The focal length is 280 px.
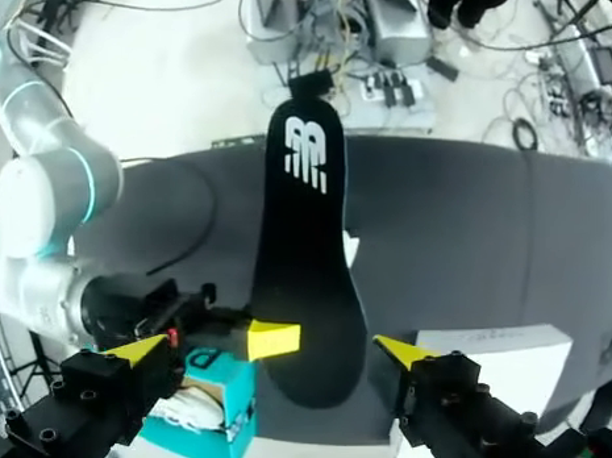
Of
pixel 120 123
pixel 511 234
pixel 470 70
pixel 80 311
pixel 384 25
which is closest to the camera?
pixel 80 311

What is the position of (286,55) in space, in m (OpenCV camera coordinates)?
(-0.065, -0.746, 1.029)

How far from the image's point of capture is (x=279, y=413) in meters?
0.558

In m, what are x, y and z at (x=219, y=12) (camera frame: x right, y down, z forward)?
(-0.486, -1.354, 1.273)

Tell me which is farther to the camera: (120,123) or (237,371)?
(120,123)

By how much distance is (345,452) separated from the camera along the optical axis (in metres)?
0.545

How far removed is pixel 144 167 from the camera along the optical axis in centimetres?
57.2

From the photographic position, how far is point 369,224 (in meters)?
0.505

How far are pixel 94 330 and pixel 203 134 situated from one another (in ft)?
4.441

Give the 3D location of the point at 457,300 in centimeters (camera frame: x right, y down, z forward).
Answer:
(30.7, 13.9, 48.6)

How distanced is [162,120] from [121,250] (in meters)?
1.105

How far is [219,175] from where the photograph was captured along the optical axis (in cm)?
54.3

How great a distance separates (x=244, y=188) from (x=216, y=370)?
0.355 meters

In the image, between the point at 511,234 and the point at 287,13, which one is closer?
the point at 511,234

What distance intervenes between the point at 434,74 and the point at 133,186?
1.383m

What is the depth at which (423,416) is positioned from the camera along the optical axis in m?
0.062

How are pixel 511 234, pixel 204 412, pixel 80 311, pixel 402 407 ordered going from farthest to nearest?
pixel 204 412 > pixel 511 234 > pixel 80 311 > pixel 402 407

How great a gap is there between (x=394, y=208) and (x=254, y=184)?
270mm

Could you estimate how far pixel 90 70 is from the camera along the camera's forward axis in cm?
144.6

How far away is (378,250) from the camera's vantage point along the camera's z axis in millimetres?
505

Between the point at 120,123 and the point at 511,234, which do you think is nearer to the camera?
the point at 511,234

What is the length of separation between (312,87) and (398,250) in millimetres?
916

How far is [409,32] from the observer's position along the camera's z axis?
0.844 m
